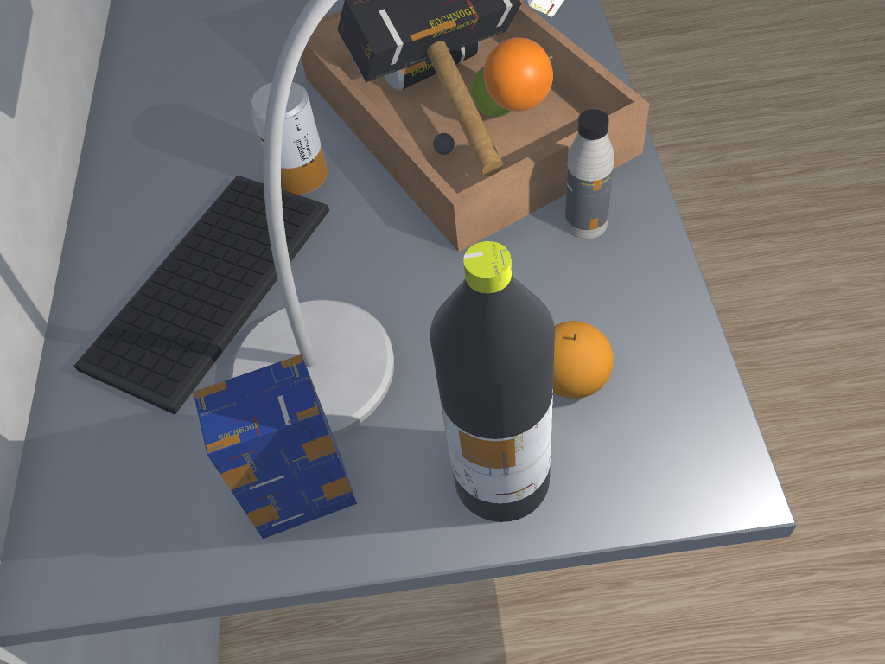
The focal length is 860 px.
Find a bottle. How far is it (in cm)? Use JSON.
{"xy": [589, 176], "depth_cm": 87.8}
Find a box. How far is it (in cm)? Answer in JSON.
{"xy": [274, 446], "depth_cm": 67.2}
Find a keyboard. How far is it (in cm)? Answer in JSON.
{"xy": [198, 297], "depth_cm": 93.2}
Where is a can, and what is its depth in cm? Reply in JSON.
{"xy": [296, 140], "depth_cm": 96.4}
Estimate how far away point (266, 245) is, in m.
0.971
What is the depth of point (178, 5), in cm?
128.7
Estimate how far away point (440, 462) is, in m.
0.811
